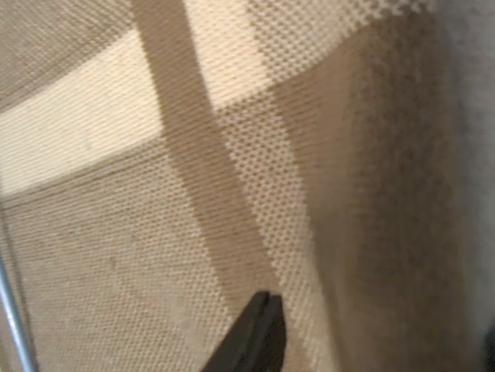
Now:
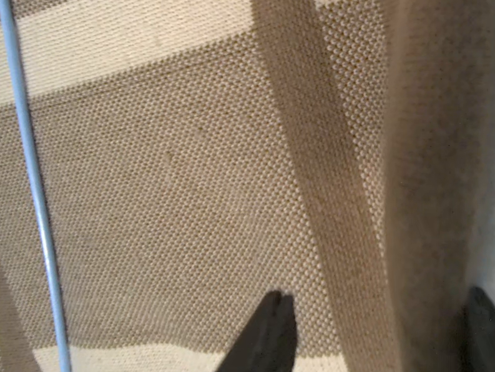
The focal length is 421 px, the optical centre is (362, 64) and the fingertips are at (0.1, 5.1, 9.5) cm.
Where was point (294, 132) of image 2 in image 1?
[215, 246]
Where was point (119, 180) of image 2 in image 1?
[77, 282]
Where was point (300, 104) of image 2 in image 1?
[216, 216]
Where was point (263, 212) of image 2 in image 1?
[200, 329]
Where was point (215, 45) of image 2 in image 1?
[133, 151]
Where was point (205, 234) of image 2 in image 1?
[155, 345]
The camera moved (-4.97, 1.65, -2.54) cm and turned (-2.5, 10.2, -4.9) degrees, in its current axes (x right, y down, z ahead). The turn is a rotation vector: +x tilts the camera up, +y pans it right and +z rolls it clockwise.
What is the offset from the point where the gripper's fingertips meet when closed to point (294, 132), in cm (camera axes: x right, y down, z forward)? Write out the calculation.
Match in image 1: (215, 246)
Lens distortion: small
With the camera's turn undone = (215, 246) rotated by (2.5, -10.2, 4.9) degrees = (112, 222)
Shift in x = 112 − 294 = -182 px
Pixels from centre = 112 − 362 = -250 px
Depth = (focal length × move right − pixels from centre × move ahead) / shift = (421 × (-4.97) − (-250) × (-2.54)) / (-182) = (-2092.37 − 635) / (-182) = -2727.37 / (-182) = 15.0 cm
Right of the camera ≈ -2.4 cm
Down from the camera ≈ 2.2 cm
Offset = (right, down, depth) − fingertips = (-2.4, 2.2, 15.0) − (0.1, 5.1, 9.5) = (-2.5, -2.9, 5.5) cm
Between the fingers? no
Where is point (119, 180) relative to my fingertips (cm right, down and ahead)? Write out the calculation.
Match in image 1: (77, 282)
Lens distortion: small
With the camera's turn undone = (77, 282) rotated by (2.5, -10.2, 4.9) degrees = (-61, 260)
Shift in x = -61 − 119 = -180 px
Pixels from centre = -61 − 362 = -423 px
Depth = (focal length × move right − pixels from centre × move ahead) / shift = (421 × (-4.97) − (-423) × (-2.54)) / (-180) = (-2092.37 − 1074.42) / (-180) = -3166.79 / (-180) = 17.6 cm
Right of the camera ≈ -10.2 cm
Down from the camera ≈ 4.5 cm
Offset = (right, down, depth) − fingertips = (-10.2, 4.5, 17.6) − (0.1, 5.1, 9.5) = (-10.3, -0.6, 8.1) cm
Between the fingers? no
